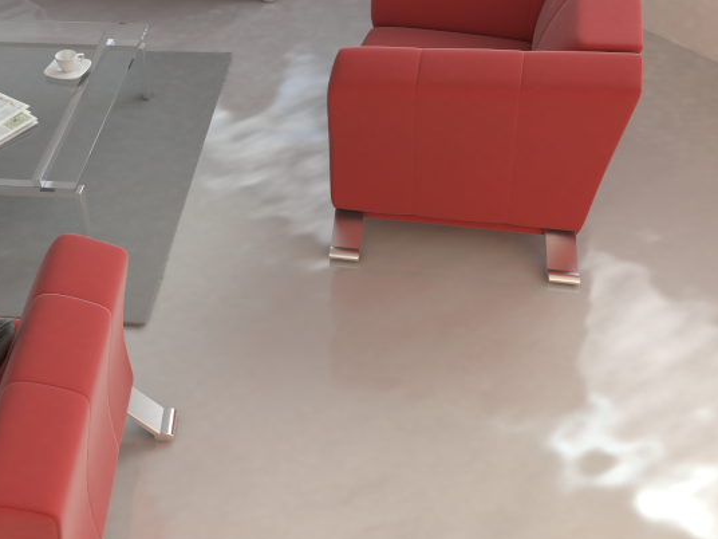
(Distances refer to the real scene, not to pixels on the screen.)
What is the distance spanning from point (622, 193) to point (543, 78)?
2.87ft

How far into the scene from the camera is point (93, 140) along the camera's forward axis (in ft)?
13.0

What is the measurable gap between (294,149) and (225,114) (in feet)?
1.21

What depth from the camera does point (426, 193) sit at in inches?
151

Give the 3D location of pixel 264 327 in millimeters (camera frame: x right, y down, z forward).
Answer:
(-295, 181, 3687)

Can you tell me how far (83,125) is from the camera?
404 cm

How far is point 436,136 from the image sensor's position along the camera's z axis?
12.0 feet

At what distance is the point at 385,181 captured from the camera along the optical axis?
3.84 meters

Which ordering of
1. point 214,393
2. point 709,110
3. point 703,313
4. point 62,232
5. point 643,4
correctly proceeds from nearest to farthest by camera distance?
point 214,393
point 703,313
point 62,232
point 709,110
point 643,4

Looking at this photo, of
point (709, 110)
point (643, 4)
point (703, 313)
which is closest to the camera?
point (703, 313)

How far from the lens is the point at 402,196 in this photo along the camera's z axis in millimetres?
3861

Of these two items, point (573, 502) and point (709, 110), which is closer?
point (573, 502)

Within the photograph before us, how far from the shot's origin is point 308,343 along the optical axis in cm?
363

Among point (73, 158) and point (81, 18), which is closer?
point (73, 158)

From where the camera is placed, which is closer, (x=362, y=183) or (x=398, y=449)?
(x=398, y=449)

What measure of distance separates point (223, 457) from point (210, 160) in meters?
1.45

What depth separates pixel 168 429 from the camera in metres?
3.31

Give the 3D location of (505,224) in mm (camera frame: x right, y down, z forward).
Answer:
(476, -147, 3898)

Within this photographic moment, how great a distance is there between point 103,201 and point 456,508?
177 centimetres

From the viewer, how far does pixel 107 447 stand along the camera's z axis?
2.98 m

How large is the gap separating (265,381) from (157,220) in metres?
0.88

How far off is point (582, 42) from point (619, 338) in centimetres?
90

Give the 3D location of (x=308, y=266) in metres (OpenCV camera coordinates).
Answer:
(-0.17, -0.01, 3.92)
